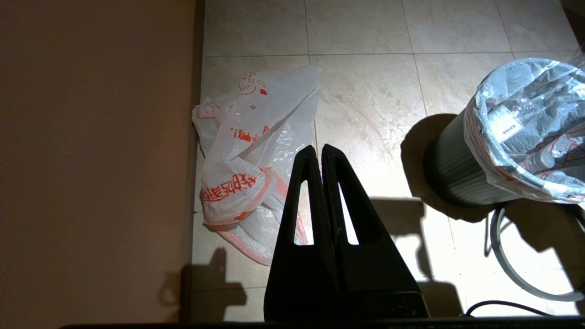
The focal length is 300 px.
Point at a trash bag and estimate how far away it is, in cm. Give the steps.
Pixel: (524, 110)
Edges: (524, 59), (524, 197)
Span in pixels = 197 - 59 = 138 px
True span: about 25.8 cm
Depth = focal length * true span / span in pixels = 300 * 25.8 / 138 = 56.1 cm
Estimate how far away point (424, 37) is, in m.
1.005
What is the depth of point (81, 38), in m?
0.323
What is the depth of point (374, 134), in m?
0.861
